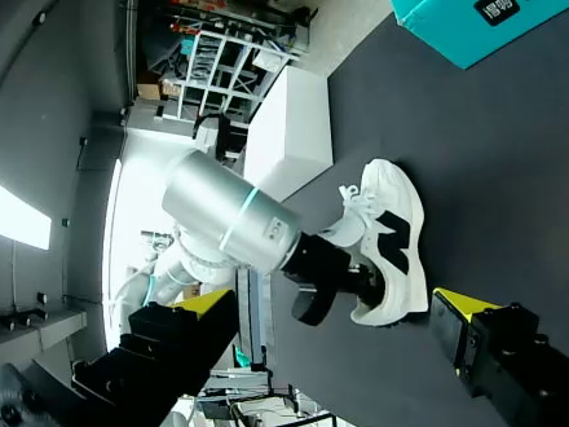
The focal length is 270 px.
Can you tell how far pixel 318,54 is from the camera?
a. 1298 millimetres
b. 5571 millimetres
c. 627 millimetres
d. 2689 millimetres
d. 2689 millimetres
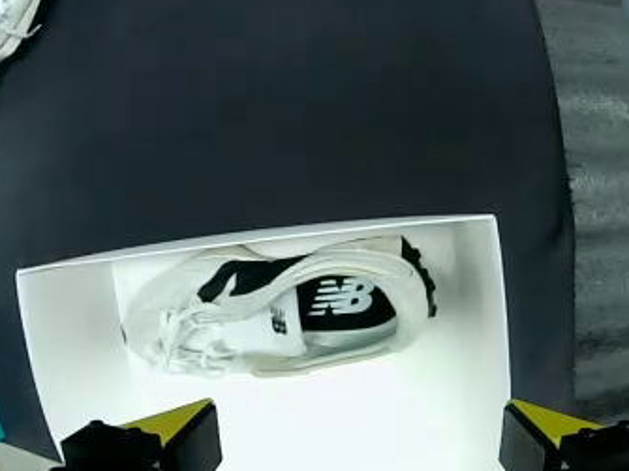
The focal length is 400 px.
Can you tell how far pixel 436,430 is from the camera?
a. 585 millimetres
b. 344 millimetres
b. 344 millimetres
